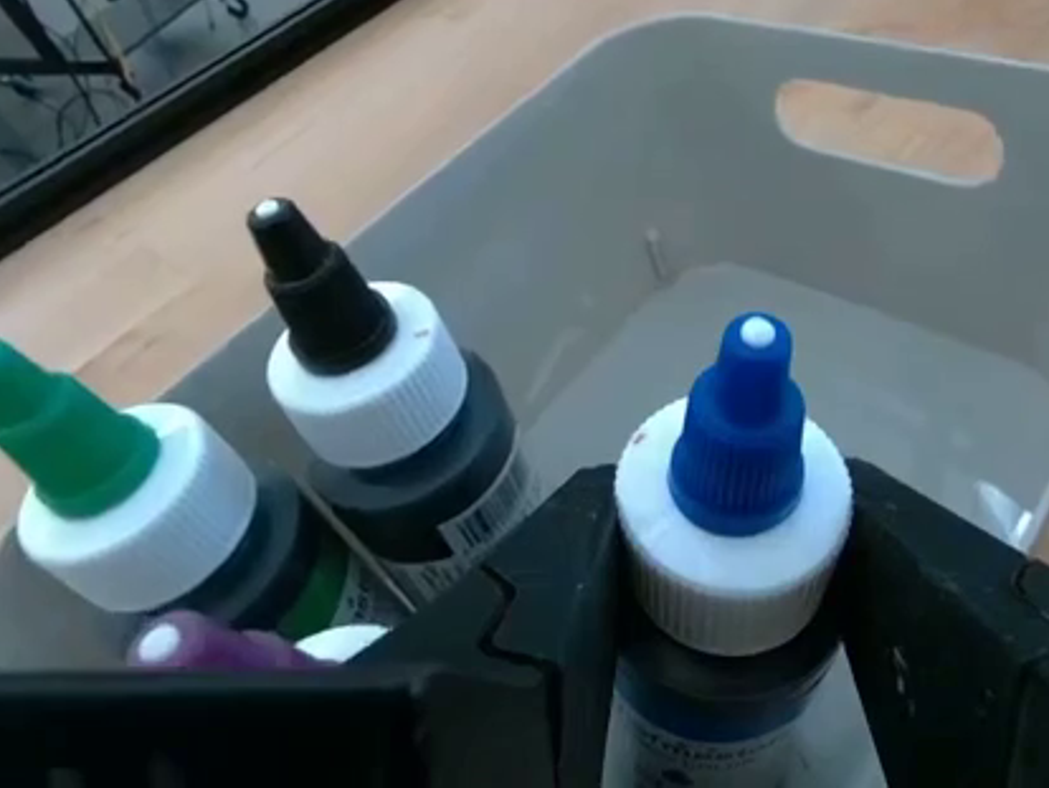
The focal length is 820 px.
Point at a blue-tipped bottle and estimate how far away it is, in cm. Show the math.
Location: (736, 513)
Opposite edges: (632, 548), (839, 548)
Span in pixels = 839 − 632 = 207 px
Physical span ≈ 2.2 cm
Depth = focal length × physical span / span in pixels = 820 × 2.2 / 207 = 8.7 cm
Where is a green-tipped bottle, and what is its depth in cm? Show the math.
Location: (115, 485)
Opposite edges: (114, 612), (188, 410)
Span in pixels = √((188 − 114)² + (612 − 410)²) = 215 px
Physical span ≈ 2.9 cm
Depth = focal length × physical span / span in pixels = 820 × 2.9 / 215 = 11.1 cm
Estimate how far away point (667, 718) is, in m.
0.098
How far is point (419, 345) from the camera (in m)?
0.121
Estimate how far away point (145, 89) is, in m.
2.620
